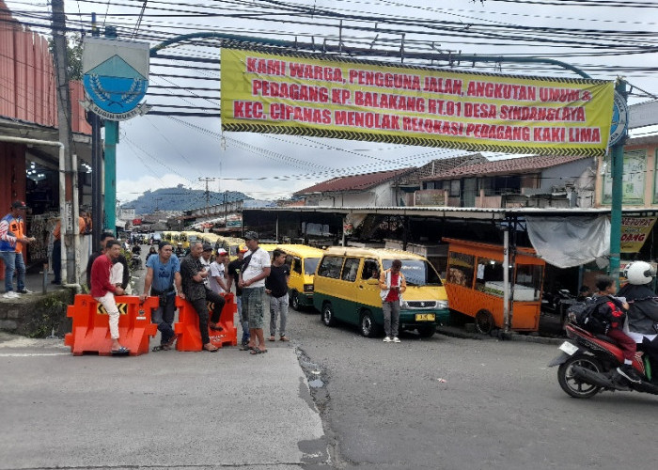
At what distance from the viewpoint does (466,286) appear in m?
14.9

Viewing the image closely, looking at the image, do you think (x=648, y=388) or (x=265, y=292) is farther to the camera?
(x=265, y=292)

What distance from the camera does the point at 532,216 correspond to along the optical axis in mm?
13516

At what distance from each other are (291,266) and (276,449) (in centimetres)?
1359

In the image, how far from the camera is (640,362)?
6539 millimetres

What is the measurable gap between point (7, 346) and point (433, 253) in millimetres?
11811

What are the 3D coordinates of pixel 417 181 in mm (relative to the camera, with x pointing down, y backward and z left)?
(-3621, -39531, -6056)

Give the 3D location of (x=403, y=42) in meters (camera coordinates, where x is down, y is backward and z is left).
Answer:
(-4.00, -12.07, -1.56)

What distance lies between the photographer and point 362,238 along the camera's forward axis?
78.2ft

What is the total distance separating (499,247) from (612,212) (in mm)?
2619

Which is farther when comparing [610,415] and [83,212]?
[83,212]

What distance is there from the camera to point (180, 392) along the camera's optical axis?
622cm

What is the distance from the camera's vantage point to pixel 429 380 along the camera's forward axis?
7570mm

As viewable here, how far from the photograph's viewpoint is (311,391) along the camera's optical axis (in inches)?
265

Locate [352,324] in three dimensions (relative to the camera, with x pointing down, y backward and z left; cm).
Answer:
(217, -1405, -58)

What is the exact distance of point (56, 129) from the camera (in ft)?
41.1

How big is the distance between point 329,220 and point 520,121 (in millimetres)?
16599

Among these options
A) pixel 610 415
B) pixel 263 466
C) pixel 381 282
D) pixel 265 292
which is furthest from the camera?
pixel 381 282

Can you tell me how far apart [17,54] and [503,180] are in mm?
23400

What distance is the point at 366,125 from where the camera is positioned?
1185 cm

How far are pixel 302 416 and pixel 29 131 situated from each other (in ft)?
32.3

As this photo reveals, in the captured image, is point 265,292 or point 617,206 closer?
point 265,292

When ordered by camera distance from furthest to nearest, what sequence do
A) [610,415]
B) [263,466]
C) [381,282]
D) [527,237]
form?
1. [527,237]
2. [381,282]
3. [610,415]
4. [263,466]
